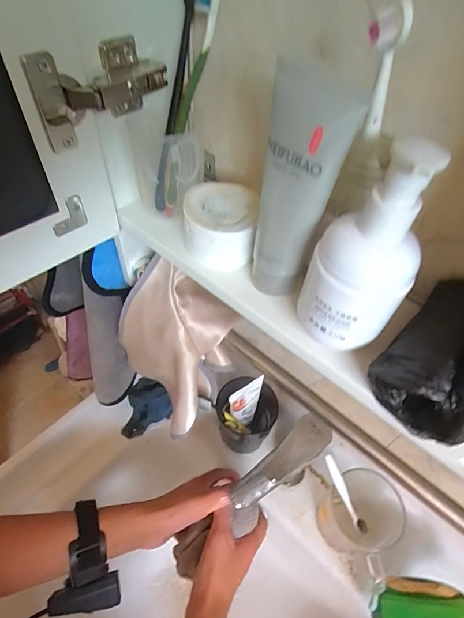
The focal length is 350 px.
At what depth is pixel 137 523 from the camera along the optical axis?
38.8 centimetres

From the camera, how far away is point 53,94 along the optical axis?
0.235 m

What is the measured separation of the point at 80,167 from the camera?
0.281 metres

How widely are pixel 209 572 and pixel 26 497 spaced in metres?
0.281

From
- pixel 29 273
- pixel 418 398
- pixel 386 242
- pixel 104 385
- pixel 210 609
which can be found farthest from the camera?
pixel 104 385

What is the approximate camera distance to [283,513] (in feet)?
1.679

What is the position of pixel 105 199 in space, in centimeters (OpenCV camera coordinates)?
(-11.4, -9.9, 31.9)

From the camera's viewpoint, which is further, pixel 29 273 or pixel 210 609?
pixel 210 609

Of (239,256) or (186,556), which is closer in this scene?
(239,256)

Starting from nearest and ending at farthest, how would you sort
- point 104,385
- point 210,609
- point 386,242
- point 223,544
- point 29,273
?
point 386,242, point 29,273, point 210,609, point 223,544, point 104,385

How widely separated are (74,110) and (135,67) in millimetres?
60

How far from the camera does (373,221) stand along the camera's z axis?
7.28 inches

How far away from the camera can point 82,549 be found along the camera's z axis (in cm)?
36.2

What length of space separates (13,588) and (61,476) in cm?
18.0

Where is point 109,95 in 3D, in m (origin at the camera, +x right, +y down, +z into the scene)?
(-0.088, -0.154, 0.256)

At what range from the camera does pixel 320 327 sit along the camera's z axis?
233 millimetres

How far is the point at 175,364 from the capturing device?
37.0cm

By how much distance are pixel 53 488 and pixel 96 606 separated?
0.184 m

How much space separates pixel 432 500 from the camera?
280mm

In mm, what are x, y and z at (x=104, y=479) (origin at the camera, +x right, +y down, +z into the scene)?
(-192, 258, 534)

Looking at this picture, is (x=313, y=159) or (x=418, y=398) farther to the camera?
(x=418, y=398)

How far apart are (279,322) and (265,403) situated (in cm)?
27.6

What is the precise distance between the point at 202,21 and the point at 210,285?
0.646ft
